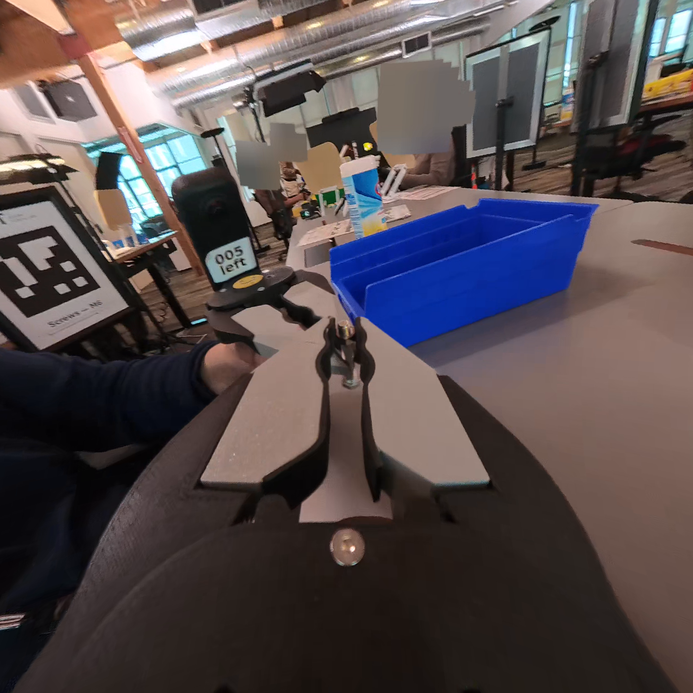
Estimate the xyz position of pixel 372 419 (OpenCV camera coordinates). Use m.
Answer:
(0.007, 0.020, 0.079)

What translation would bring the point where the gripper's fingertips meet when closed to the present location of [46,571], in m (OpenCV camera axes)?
(-0.235, 0.191, 0.076)

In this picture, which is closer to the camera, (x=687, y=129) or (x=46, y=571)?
(x=46, y=571)

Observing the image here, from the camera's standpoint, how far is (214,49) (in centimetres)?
444.1

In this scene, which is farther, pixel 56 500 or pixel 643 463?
pixel 56 500

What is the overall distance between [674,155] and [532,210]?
493.5 cm

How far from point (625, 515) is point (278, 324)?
0.24m

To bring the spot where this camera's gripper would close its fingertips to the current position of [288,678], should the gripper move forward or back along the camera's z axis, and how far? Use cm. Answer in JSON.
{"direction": "back", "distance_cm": 11.6}

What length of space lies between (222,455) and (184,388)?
13.47 inches

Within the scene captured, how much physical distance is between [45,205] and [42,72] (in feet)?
16.73

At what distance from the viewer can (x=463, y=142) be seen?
72.85 inches

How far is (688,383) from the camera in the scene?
232mm

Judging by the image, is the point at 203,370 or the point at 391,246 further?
the point at 391,246

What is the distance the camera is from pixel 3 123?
3532 millimetres

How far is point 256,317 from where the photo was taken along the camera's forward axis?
0.20 m

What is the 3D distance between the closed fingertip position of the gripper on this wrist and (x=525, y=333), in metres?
0.28

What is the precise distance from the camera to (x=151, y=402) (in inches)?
14.65

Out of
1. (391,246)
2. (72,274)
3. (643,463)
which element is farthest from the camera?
(72,274)

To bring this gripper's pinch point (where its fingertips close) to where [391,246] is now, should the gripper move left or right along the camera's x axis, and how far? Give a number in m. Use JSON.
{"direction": "right", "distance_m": 0.077}

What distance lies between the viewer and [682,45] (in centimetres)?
419.6

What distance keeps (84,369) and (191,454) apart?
0.43 m

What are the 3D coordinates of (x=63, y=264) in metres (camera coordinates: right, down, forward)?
(-0.639, -0.186, 0.656)

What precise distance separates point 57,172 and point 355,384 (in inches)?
83.93

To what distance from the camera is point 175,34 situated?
3251mm

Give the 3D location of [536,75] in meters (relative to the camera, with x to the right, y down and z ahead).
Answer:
(0.626, -0.893, 0.960)

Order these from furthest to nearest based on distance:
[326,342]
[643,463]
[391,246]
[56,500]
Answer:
1. [391,246]
2. [56,500]
3. [643,463]
4. [326,342]

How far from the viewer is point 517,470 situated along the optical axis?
0.218 feet
